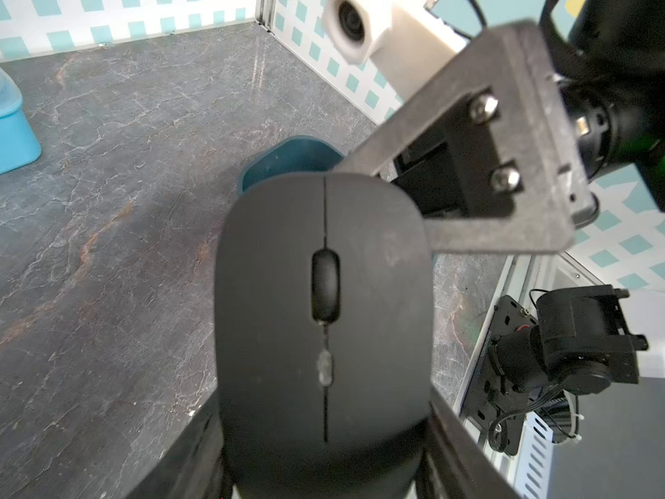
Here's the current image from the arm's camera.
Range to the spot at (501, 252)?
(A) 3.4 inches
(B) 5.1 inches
A
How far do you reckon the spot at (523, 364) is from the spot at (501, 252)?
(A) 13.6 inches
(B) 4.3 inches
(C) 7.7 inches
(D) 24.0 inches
A
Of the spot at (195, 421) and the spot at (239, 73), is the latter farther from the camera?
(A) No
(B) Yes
B
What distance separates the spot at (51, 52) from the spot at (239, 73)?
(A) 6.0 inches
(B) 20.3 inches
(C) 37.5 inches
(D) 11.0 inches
D
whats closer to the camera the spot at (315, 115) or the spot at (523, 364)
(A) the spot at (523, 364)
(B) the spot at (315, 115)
A
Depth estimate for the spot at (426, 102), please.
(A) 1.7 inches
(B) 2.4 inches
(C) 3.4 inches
C
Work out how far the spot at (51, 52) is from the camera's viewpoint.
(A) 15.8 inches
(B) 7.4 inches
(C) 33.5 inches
A
